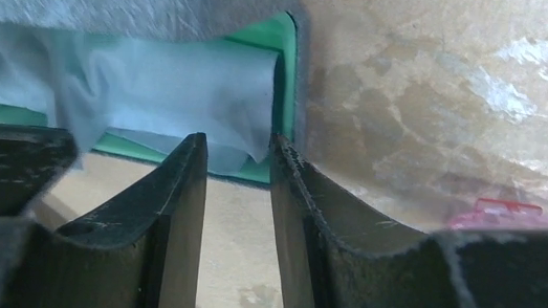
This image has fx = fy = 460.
How far is the light blue cloth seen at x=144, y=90 in front of your fingers, counting only the direction they point? It's 0.031 meters.
In which direction and by how much should the end effector translate sideways to align with the light blue cloth? I'd say 0.033 meters to the left.
